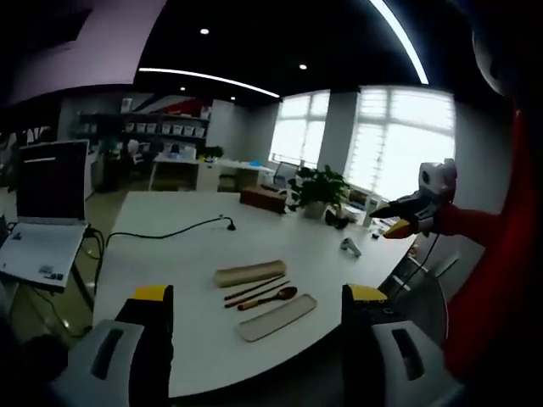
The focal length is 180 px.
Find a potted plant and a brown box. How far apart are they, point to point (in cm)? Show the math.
Potted plant: pixel (321, 190), depth ≈ 120.4 cm
Brown box: pixel (260, 198), depth ≈ 120.0 cm
Difference across the image ≈ 41.9 cm
Depth difference = 120.4 − 120.0 = 0.4 cm
Total distance = √(difference across the image² + depth difference²) = √(41.9² + 0.4²) = 41.9 cm
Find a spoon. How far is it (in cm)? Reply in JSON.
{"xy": [285, 292], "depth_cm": 47.5}
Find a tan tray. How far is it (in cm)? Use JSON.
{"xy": [253, 330], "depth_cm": 33.5}
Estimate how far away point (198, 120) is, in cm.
426.0
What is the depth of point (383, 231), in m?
1.20
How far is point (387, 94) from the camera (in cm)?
212.2
